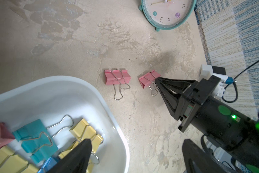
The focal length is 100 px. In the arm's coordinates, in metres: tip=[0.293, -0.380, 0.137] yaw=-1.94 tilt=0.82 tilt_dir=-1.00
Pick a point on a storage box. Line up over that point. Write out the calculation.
Storage box: at (114, 124)
Where the gripper would land: (117, 130)
Gap right in the picture ≈ -0.005 m
Gap up in the picture ≈ 0.009 m
Picture right, in the arm's axes = (cos(yaw), sin(yaw)) = (cos(-1.94), sin(-1.94)) = (-0.361, -0.933)
Picture up, in the arm's axes = (-sin(yaw), cos(yaw)) = (0.933, -0.361)
Move = gap right × picture right + gap up × picture up = -0.005 × (-0.361, -0.933) + 0.009 × (0.933, -0.361) = (0.010, 0.001) m
New position = tip + move = (0.293, -0.380) + (0.010, 0.001) = (0.303, -0.379) m
Length of the move = √(0.010² + 0.001²) = 0.010 m
Lined up already (within 0.02 m)? 0.010 < 0.02, so yes
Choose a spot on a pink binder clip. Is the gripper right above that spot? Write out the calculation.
Pink binder clip: at (146, 77)
Where the gripper would land: (117, 130)
Gap right in the picture ≈ 0.091 m
Gap up in the picture ≈ 0.095 m
Picture right, in the arm's axes = (cos(yaw), sin(yaw)) = (cos(-1.94), sin(-1.94)) = (-0.361, -0.933)
Picture up, in the arm's axes = (-sin(yaw), cos(yaw)) = (0.933, -0.361)
Move = gap right × picture right + gap up × picture up = 0.091 × (-0.361, -0.933) + 0.095 × (0.933, -0.361) = (0.056, -0.119) m
New position = tip + move = (0.293, -0.380) + (0.056, -0.119) = (0.349, -0.499) m
Length of the move = √(0.056² + (-0.119)²) = 0.132 m
Lined up (within 0.02 m)? 0.132 ≥ 0.02, so no
